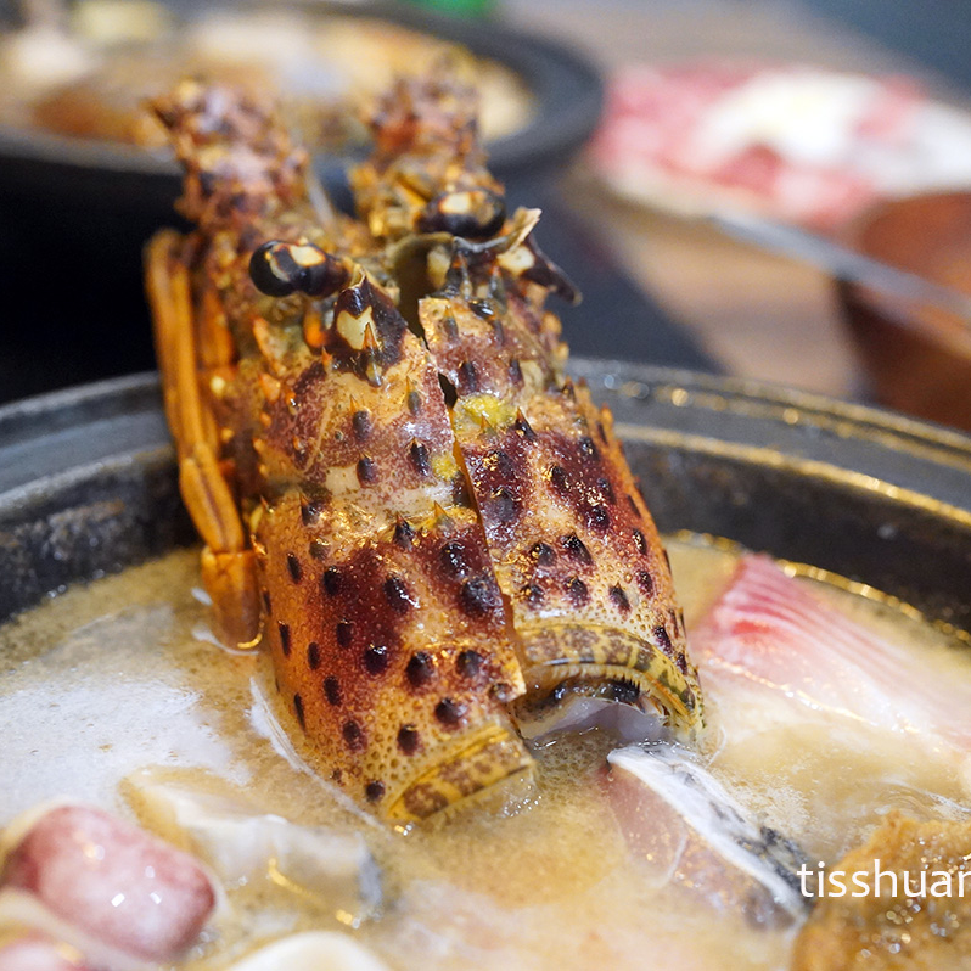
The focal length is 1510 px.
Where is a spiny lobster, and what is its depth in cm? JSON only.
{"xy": [399, 450], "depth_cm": 21.6}
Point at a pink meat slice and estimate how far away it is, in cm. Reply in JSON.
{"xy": [881, 686], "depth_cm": 24.3}
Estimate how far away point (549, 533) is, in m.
0.21
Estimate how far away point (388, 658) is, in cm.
20.9
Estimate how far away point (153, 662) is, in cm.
24.4
